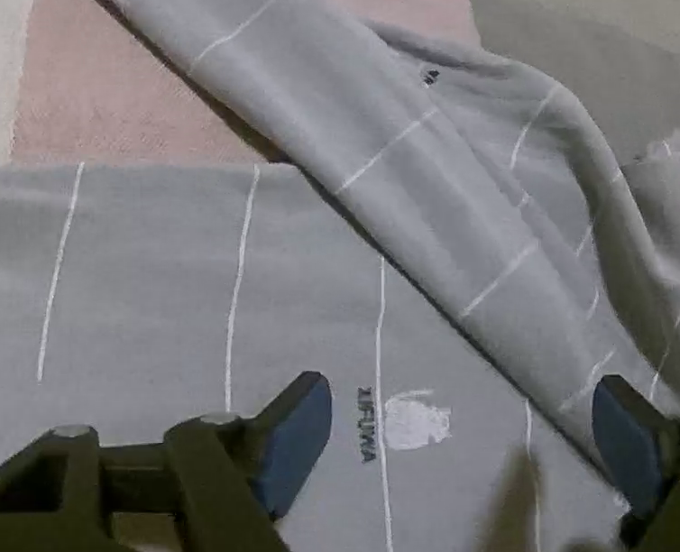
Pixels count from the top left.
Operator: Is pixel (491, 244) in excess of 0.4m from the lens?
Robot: No
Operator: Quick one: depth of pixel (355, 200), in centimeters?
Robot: 19.0cm
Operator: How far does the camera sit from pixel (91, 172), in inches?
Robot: 6.5in
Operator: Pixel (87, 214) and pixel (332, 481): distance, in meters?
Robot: 0.089m
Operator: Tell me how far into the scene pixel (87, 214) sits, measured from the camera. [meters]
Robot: 0.160m
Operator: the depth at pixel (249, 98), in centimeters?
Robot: 18.7cm
